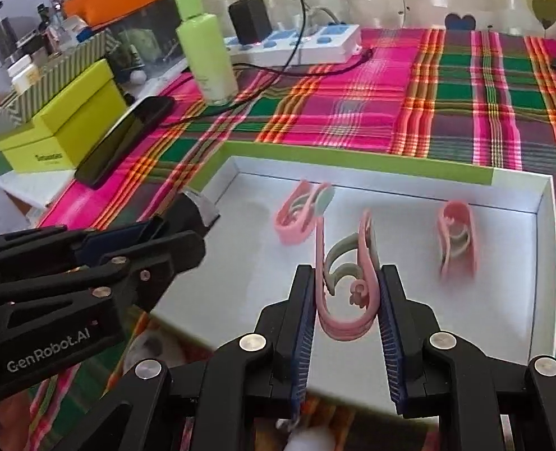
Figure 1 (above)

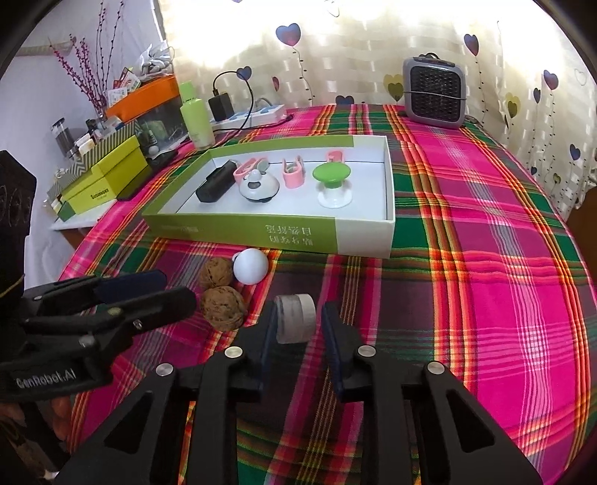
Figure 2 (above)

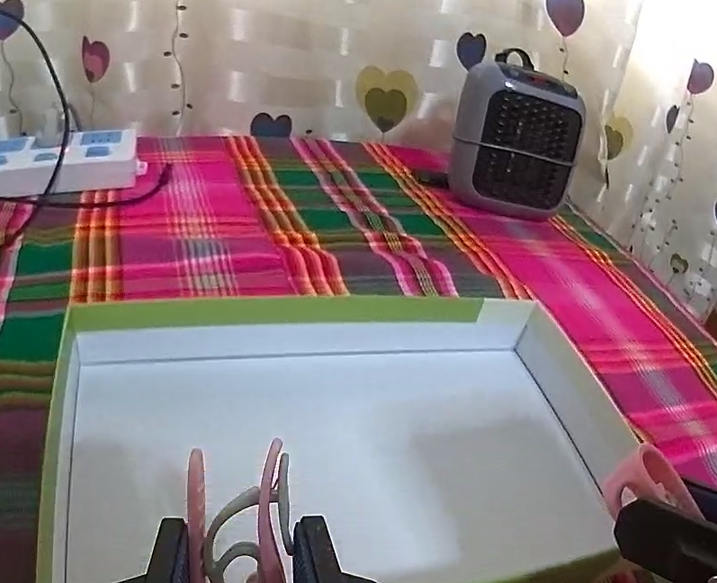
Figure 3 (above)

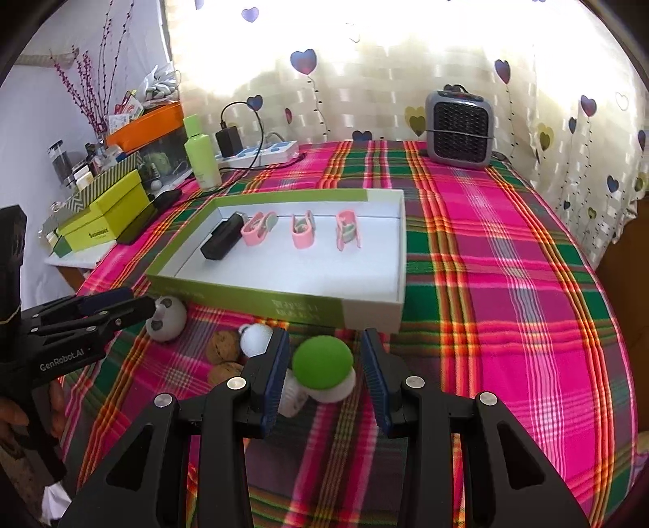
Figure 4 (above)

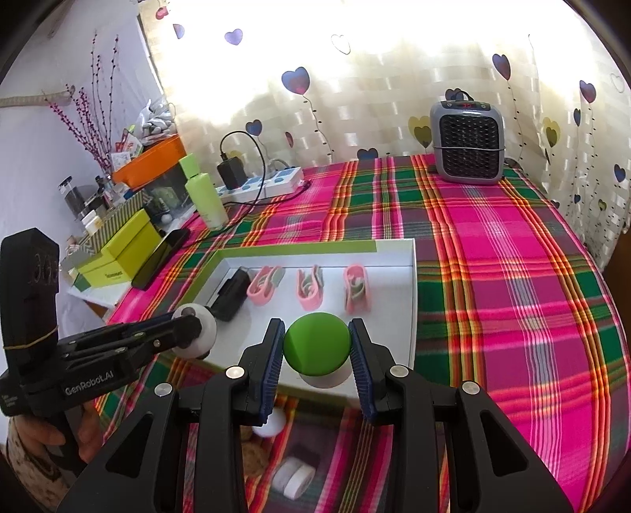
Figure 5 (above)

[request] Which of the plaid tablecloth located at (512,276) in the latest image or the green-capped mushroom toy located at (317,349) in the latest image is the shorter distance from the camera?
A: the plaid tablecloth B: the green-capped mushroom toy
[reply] B
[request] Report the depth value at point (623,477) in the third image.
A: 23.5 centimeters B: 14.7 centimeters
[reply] B
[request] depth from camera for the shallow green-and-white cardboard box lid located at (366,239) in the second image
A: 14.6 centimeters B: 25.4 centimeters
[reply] A
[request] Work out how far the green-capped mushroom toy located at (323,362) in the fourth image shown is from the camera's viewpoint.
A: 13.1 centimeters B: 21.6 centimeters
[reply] A
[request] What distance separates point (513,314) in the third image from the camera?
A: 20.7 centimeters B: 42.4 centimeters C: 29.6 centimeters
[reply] C
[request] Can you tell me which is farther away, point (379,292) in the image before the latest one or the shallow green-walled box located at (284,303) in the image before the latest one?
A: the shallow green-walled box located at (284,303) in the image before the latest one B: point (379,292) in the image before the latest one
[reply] B
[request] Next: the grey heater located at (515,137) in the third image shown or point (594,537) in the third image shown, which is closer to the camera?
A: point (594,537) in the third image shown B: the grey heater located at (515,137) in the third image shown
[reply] A
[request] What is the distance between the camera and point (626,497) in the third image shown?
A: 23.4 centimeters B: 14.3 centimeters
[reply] B
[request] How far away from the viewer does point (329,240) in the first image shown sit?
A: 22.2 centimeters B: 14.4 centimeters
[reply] A
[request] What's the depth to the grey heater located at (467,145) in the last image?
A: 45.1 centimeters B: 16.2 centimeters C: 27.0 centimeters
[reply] C
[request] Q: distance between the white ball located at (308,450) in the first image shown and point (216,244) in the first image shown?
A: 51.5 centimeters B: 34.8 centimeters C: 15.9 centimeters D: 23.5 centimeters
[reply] C
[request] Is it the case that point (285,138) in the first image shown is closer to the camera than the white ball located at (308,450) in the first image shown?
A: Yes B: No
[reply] B
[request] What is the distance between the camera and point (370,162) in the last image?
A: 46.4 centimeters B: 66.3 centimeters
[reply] A
